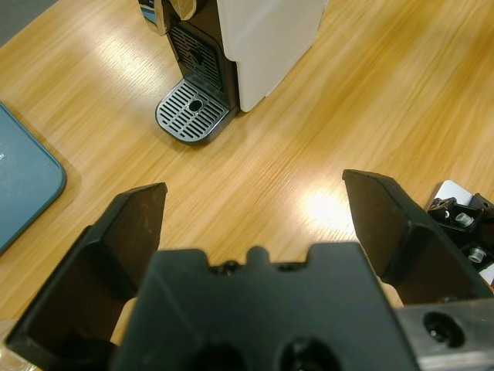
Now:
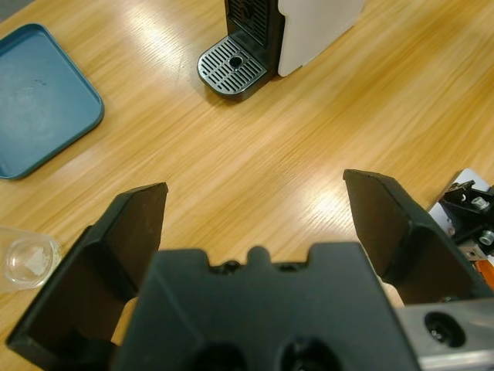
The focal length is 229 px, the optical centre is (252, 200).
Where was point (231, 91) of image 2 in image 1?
[194, 138]
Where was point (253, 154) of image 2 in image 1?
[228, 199]
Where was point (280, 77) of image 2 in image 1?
[244, 113]
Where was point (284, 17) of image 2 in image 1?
[234, 62]
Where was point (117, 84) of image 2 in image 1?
[77, 144]
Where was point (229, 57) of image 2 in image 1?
[188, 101]
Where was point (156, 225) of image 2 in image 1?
on the gripper
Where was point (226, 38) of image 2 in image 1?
[182, 81]
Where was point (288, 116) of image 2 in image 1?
[258, 152]
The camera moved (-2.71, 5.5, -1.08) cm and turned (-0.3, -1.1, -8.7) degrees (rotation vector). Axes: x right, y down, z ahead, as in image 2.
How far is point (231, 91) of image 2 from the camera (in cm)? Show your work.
Match in image 1: (194, 138)
Lens distortion: small
Without the rotation = (194, 138) rotated by (0.3, 1.1, 8.7) degrees = (209, 129)
Disparity in y = 129 - 91 = 38 px
Pixels from centre = 129 - 200 = -71 px
Depth = (focal length * move down - pixels from centre * move ahead) / disparity = (229 * 5.5 - (-71) * (-1.08)) / 38 = (1259.5 - 76.68) / 38 = 1182.82 / 38 = 31.1 cm
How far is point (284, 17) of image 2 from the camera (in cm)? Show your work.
Match in image 1: (234, 62)
Lens distortion: small
Without the rotation = (234, 62) rotated by (0.3, 1.1, 8.7) degrees = (260, 60)
Disparity in y = 60 - 17 = 43 px
Pixels from centre = 60 - 200 = -140 px
Depth = (focal length * move down - pixels from centre * move ahead) / disparity = (229 * 5.5 - (-140) * (-1.08)) / 43 = (1259.5 - 151.2) / 43 = 1108.3 / 43 = 25.8 cm
